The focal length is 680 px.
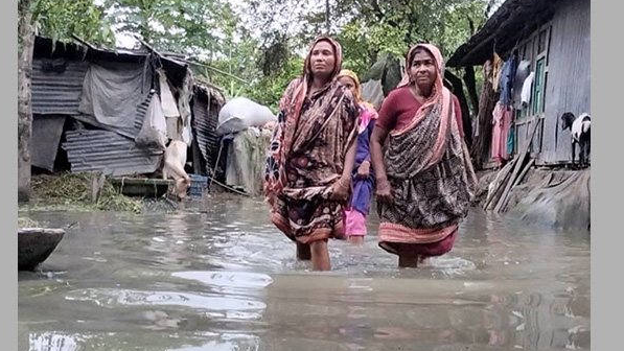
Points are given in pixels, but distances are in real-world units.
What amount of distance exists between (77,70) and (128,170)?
6.56ft

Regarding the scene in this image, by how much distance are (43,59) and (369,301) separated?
1043 centimetres

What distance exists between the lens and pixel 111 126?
12255 millimetres

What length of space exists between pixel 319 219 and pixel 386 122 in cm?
78

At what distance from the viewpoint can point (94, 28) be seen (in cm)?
708

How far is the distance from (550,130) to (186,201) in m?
6.51

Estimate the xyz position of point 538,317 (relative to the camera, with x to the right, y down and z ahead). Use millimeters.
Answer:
(919, 574, 2777)

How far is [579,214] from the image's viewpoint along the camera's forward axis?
8.00m

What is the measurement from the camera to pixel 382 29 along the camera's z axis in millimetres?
17970

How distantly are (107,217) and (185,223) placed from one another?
2.88ft

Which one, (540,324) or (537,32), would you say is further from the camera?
(537,32)

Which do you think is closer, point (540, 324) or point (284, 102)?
point (540, 324)

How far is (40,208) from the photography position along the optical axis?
8260mm

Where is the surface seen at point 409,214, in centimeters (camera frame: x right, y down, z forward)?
(62, 25, 439)

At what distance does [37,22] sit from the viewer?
26.4 feet

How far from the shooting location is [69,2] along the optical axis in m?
6.83

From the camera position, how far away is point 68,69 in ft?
39.7

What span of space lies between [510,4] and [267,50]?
374 inches

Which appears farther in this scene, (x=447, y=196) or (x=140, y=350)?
(x=447, y=196)

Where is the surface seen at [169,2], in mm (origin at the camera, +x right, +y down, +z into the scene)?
(-3836, -4668, 18372)

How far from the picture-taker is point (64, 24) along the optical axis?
292 inches

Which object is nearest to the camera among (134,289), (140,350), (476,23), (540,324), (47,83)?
(140,350)

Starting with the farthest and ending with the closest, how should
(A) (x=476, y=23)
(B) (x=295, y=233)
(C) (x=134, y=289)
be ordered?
(A) (x=476, y=23) → (B) (x=295, y=233) → (C) (x=134, y=289)
